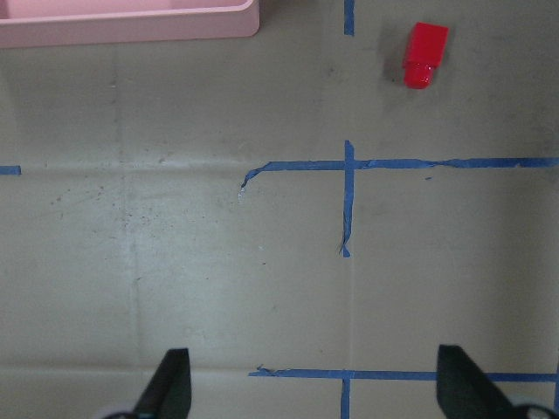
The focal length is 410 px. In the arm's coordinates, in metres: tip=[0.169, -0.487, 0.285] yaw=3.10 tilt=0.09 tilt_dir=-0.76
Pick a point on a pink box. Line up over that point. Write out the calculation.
Pink box: at (30, 22)
Where the gripper would land: (310, 246)
Error right in the image: about -0.238 m
Error up in the image: about 0.217 m
Image right, in the arm's axes = (cos(yaw), sin(yaw)) = (cos(3.10), sin(3.10)) = (-0.999, 0.042)
Image up, in the arm's axes = (-sin(yaw), cos(yaw)) = (-0.042, -0.999)
Move = error right * image right + error up * image up = -0.238 * (-0.999, 0.042) + 0.217 * (-0.042, -0.999) = (0.229, -0.227) m
Goal = tip + move = (0.169, -0.487) + (0.229, -0.227) = (0.398, -0.714) m
Distance to move = sqrt(0.229^2 + (-0.227)^2) = 0.322 m
Lined up already (within 0.02 m)? 0.322 >= 0.02, so no
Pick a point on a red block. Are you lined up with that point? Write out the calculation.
Red block: at (428, 38)
Where the gripper would land: (310, 246)
Error right in the image: about 0.118 m
Error up in the image: about 0.205 m
Image right, in the arm's axes = (cos(yaw), sin(yaw)) = (cos(3.10), sin(3.10)) = (-0.999, 0.042)
Image up, in the arm's axes = (-sin(yaw), cos(yaw)) = (-0.042, -0.999)
Move = error right * image right + error up * image up = 0.118 * (-0.999, 0.042) + 0.205 * (-0.042, -0.999) = (-0.126, -0.200) m
Goal = tip + move = (0.169, -0.487) + (-0.126, -0.200) = (0.043, -0.687) m
Distance to move = sqrt((-0.126)^2 + (-0.200)^2) = 0.236 m
Lined up (within 0.02 m)? 0.236 >= 0.02, so no
